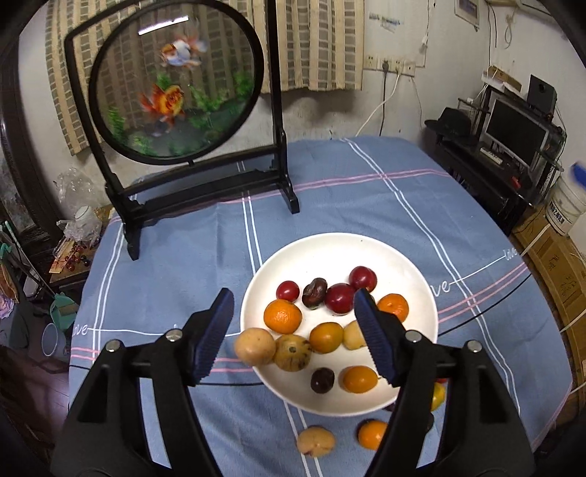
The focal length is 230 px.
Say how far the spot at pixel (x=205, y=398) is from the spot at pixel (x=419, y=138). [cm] 154.7
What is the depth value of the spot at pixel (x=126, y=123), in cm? 26.4
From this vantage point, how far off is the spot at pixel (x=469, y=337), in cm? 23.1
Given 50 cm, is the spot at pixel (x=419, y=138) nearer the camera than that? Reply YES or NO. NO.
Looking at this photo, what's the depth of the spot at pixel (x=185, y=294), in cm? 30.9
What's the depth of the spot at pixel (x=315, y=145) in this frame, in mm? 583
